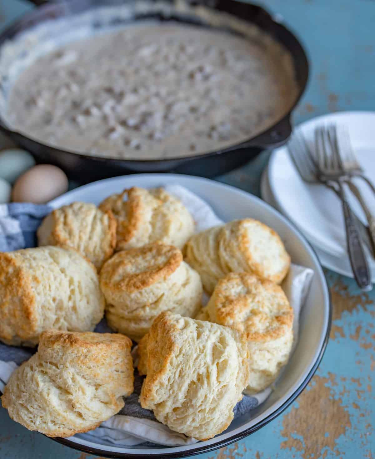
Q: Does the flaky biscuit located at (193,374) measure wider than 100 millimetres across? (Y/N)
A: N
Q: How far is the silver fork located at (339,178) from where the picture was taken (millimeters)? Digits only.
A: 636
Q: What is the length of the brown egg located at (40,184) at its widest or tallest, whichever is longer (millimeters)? Digits only.
A: 47
